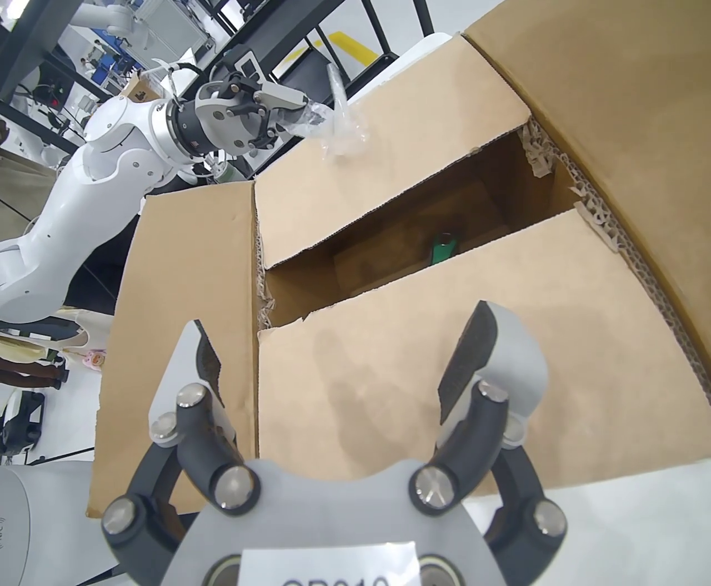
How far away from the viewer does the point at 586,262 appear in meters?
0.120

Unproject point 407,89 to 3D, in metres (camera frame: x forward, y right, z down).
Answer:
(0.215, 0.055, -0.177)

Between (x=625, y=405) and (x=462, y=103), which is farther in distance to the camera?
(x=462, y=103)

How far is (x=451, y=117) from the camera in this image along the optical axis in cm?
18.3

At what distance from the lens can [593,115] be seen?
0.413 feet

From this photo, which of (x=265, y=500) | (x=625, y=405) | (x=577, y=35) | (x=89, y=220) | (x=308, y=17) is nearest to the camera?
(x=265, y=500)

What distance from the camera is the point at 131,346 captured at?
0.730ft

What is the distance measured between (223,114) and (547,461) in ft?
1.306

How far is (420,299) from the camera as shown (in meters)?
0.167

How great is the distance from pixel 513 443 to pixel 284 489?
64 mm

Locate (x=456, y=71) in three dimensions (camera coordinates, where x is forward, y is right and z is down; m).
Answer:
(0.191, 0.088, -0.175)

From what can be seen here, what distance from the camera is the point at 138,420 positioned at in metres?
0.198

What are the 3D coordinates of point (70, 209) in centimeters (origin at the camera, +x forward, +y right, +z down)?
(33.0, -35.1, -11.7)

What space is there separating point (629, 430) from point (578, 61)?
7.71 inches

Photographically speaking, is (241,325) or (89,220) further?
(89,220)

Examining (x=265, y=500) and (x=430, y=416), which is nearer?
(x=265, y=500)

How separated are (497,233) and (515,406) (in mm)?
270

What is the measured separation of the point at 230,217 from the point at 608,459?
31.7cm

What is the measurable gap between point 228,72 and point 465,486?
46.5 centimetres

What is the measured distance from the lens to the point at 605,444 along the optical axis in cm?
10.2

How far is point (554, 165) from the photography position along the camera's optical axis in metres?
0.145

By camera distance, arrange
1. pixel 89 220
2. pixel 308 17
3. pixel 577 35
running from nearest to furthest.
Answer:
1. pixel 577 35
2. pixel 89 220
3. pixel 308 17

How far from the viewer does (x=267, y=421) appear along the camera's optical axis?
0.630 feet
